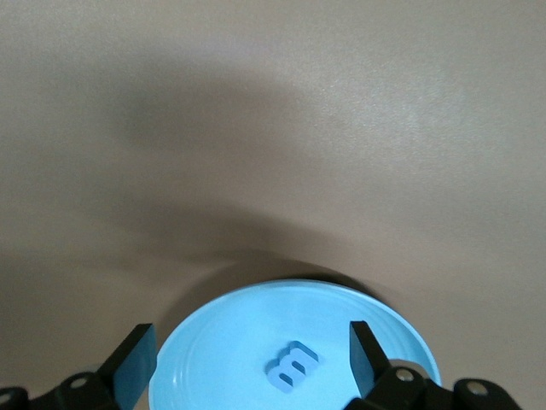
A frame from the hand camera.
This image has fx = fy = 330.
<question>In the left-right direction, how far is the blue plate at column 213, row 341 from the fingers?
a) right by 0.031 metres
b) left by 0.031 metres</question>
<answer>b</answer>
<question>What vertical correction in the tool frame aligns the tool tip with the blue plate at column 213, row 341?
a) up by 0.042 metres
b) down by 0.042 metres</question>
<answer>b</answer>
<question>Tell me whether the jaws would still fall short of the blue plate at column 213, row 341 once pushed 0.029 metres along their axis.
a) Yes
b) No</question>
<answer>a</answer>
